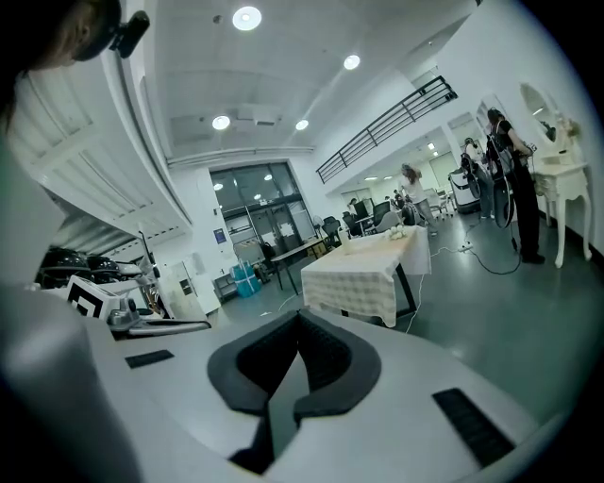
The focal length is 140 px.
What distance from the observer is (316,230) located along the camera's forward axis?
6435 mm

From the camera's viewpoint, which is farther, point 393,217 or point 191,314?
point 191,314

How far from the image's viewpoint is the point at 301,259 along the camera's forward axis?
5.62 metres

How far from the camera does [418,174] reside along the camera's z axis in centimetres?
216.9

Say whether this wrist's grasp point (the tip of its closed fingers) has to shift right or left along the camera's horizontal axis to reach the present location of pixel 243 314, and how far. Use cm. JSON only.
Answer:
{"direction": "left", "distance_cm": 113.2}

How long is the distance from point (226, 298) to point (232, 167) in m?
4.84

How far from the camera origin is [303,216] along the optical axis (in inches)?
249.11

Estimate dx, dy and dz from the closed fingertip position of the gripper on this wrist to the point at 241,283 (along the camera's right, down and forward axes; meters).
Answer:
(-1.553, 1.118, 3.455)

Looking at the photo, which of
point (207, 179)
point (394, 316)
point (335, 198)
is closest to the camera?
point (394, 316)

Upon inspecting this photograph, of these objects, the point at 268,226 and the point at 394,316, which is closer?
the point at 394,316

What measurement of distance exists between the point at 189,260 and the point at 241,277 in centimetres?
161.0

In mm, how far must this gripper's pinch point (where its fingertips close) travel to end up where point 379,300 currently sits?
673

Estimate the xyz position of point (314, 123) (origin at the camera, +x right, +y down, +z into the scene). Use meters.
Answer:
(0.629, -4.843, 4.930)

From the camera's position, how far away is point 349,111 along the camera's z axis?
4.27 meters

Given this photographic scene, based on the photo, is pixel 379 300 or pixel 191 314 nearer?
pixel 379 300

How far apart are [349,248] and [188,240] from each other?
15.289 ft

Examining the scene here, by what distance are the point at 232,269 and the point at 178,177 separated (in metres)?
3.72

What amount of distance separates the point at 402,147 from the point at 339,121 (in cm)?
289.5

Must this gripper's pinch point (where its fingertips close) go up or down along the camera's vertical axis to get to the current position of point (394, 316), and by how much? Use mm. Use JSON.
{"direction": "down", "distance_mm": 306}

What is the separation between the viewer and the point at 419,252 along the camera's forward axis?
899 millimetres

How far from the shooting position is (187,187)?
3.90 meters

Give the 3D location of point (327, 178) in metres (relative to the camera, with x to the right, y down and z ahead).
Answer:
(1.347, -2.899, 6.399)

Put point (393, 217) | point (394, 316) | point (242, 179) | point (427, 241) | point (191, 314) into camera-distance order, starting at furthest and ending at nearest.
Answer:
1. point (242, 179)
2. point (191, 314)
3. point (393, 217)
4. point (427, 241)
5. point (394, 316)

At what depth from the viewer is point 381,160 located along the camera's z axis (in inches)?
166.21

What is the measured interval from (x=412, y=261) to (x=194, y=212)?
209.57 inches

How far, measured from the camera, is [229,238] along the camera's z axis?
441.0 centimetres

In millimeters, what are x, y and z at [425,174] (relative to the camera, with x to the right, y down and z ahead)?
(6045, -3120, 5193)
